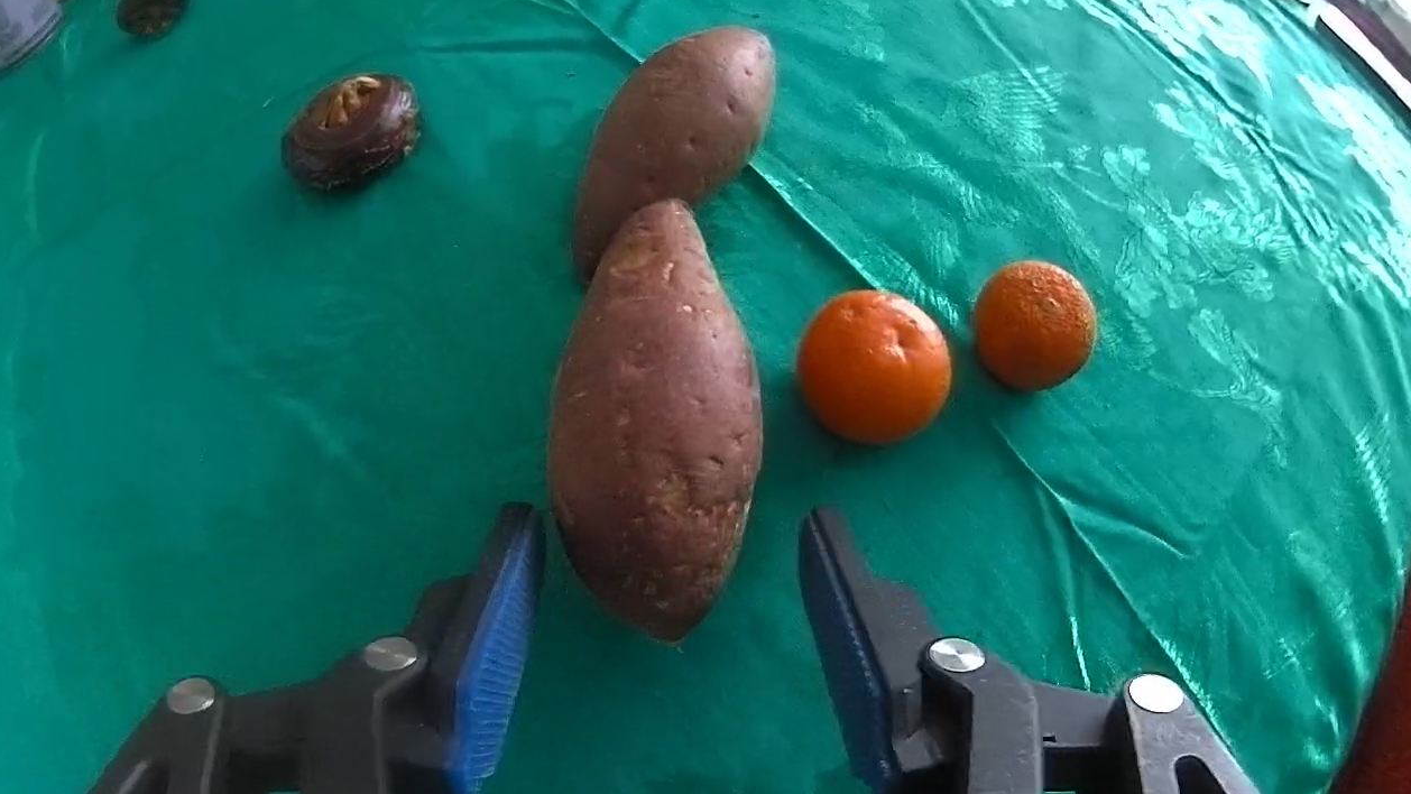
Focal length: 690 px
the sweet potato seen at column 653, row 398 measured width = 37 millimetres
